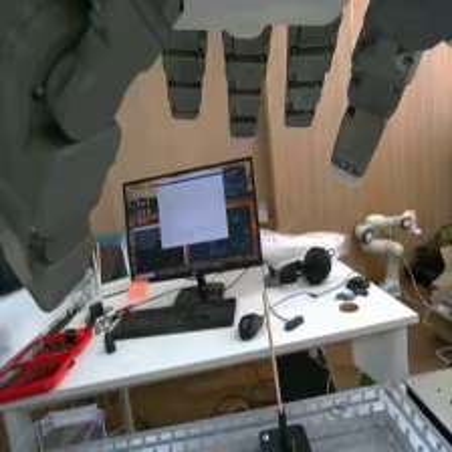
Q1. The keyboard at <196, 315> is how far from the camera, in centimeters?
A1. 94.8 centimeters.

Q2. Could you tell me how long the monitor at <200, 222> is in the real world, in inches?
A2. 20.9 inches.

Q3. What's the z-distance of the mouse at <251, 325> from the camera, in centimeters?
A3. 80.1 centimeters.

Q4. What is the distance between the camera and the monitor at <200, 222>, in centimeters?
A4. 109.7 centimeters.

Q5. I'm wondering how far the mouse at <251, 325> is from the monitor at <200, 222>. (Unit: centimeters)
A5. 41.3 centimeters.

